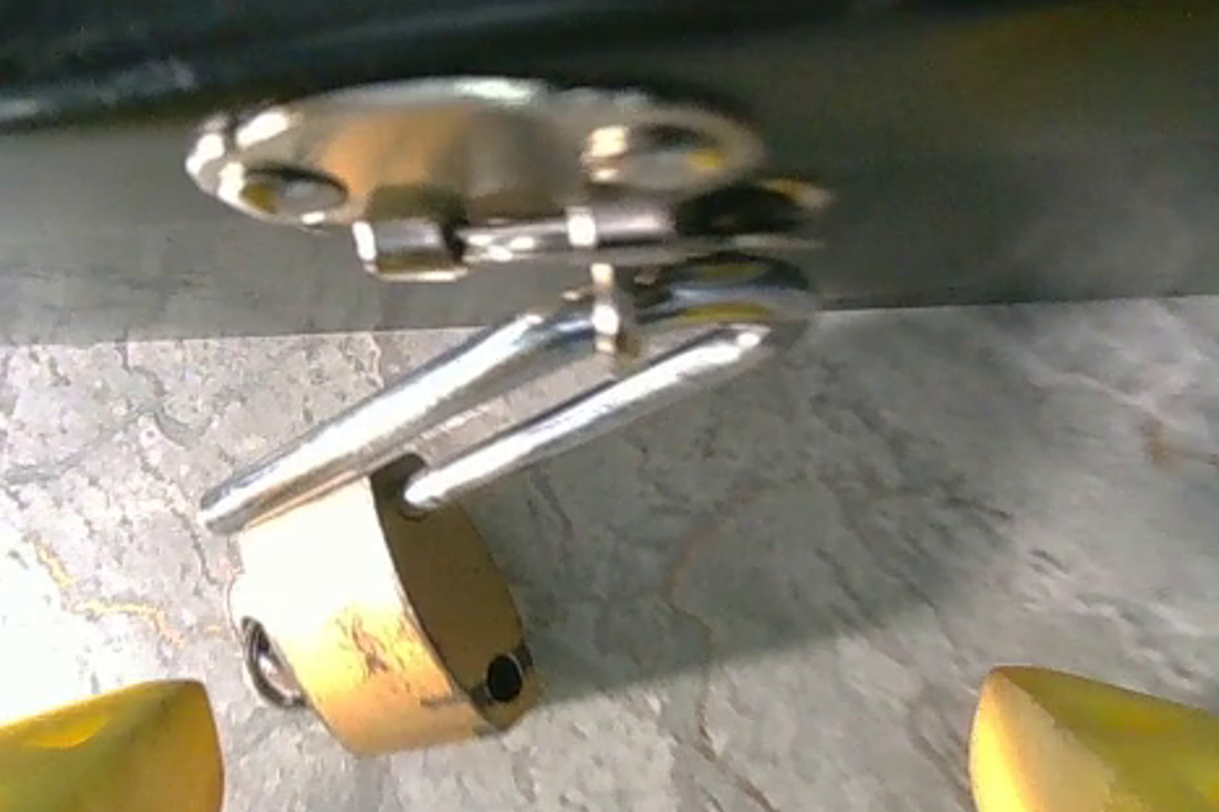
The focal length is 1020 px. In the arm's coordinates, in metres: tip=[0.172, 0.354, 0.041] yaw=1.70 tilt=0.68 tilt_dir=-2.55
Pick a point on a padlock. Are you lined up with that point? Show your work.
Padlock: pixel (382, 627)
Going straight down, the gripper lands at: (662, 686)
Error right in the picture ≈ -0.023 m
Error up in the picture ≈ 0.009 m
Picture right, in the arm's axes = (cos(yaw), sin(yaw)) = (cos(1.70), sin(1.70)) = (-0.129, 0.992)
Picture up, in the arm's axes = (-sin(yaw), cos(yaw)) = (-0.992, -0.129)
Move = error right × picture right + error up × picture up = -0.023 × (-0.129, 0.992) + 0.009 × (-0.992, -0.129) = (-0.006, -0.024) m
Goal = tip + move = (0.172, 0.354) + (-0.006, -0.024) = (0.166, 0.330) m
Distance to move = √((-0.006)² + (-0.024)²) = 0.025 m
Lined up (within 0.02 m)? 0.025 ≥ 0.02, so no
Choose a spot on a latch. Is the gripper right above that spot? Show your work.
Latch: pixel (465, 171)
Going straight down, the gripper lands at: (662, 686)
Error right in the picture ≈ 0.015 m, after correcting for the viewing angle (in raw pixels, the point is left of the landing spot)
Error up in the picture ≈ 0.034 m
Picture right, in the arm's axes = (cos(yaw), sin(yaw)) = (cos(1.70), sin(1.70)) = (-0.129, 0.992)
Picture up, in the arm's axes = (-sin(yaw), cos(yaw)) = (-0.992, -0.129)
Move = error right × picture right + error up × picture up = 0.015 × (-0.129, 0.992) + 0.034 × (-0.992, -0.129) = (-0.036, 0.010) m
Goal = tip + move = (0.172, 0.354) + (-0.036, 0.010) = (0.136, 0.364) m
Distance to move = √((-0.036)² + 0.010²) = 0.037 m
Lined up (within 0.02 m)? 0.037 ≥ 0.02, so no
